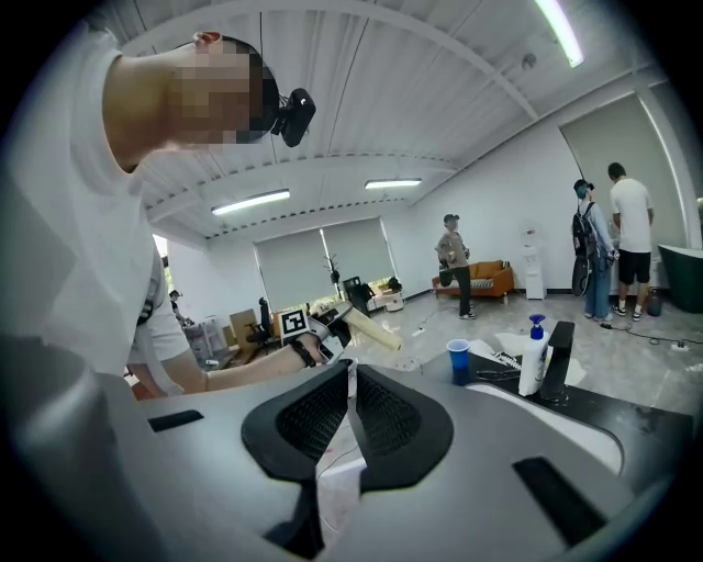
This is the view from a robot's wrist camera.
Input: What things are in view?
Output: A blue cup, a white bottle with a blue top, a sink, an orange sofa, a water dispenser, window blinds and several people.
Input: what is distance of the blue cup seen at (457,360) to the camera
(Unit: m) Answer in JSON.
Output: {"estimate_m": 0.45}
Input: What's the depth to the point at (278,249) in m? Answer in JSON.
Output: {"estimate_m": 3.85}
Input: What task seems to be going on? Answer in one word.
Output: Cleaning
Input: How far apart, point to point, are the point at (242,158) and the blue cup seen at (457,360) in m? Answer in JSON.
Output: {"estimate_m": 2.71}
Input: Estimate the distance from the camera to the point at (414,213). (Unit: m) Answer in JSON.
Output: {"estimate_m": 4.60}
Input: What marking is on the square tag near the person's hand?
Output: a black and white square code
